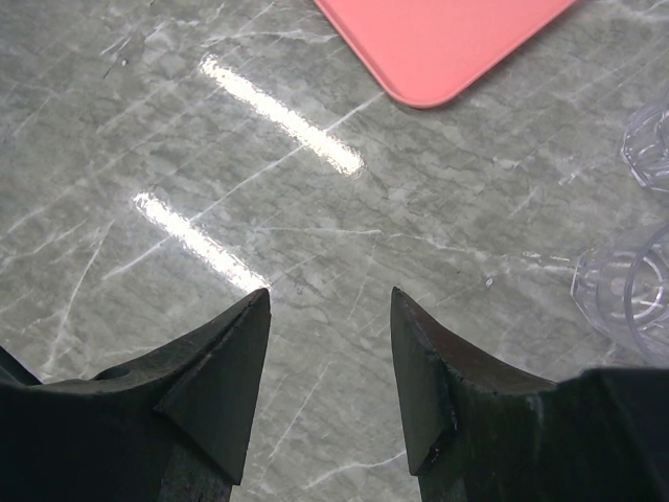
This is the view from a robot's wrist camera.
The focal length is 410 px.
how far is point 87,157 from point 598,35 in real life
392 millimetres
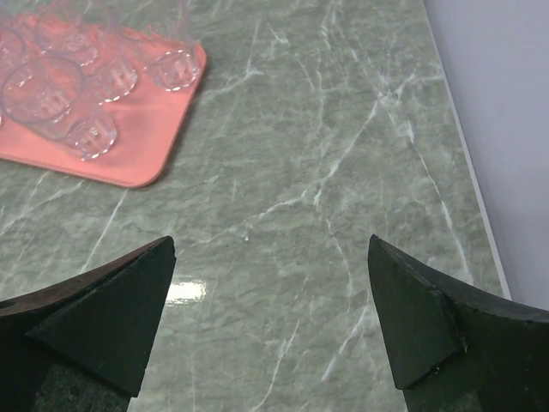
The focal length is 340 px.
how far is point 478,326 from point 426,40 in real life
495 millimetres
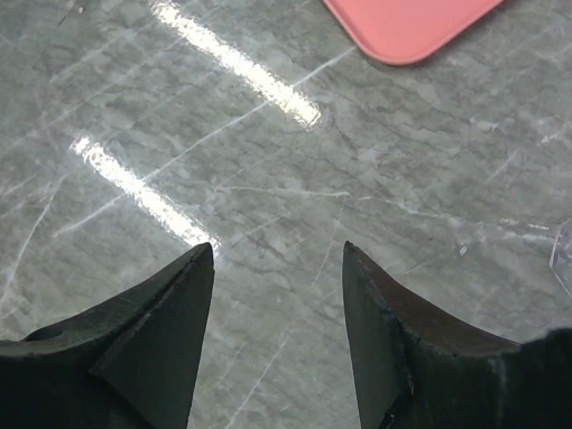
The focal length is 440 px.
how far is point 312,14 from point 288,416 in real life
280 millimetres
